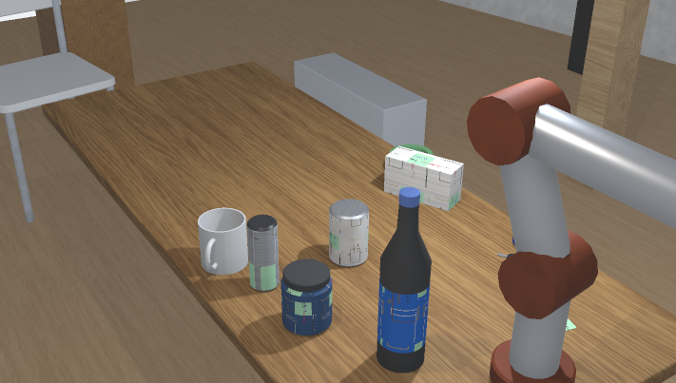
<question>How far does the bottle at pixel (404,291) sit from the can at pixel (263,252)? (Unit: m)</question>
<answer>0.31 metres</answer>
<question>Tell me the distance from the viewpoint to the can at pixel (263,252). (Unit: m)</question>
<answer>1.38 metres</answer>
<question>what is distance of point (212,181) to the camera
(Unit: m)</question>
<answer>1.79 metres</answer>
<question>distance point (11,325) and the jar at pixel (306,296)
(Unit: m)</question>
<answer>1.45 metres</answer>
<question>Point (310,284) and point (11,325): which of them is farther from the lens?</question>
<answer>point (11,325)</answer>
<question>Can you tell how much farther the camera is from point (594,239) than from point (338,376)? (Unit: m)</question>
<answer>1.58 metres</answer>
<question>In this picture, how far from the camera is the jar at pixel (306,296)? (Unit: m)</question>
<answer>1.27 metres</answer>
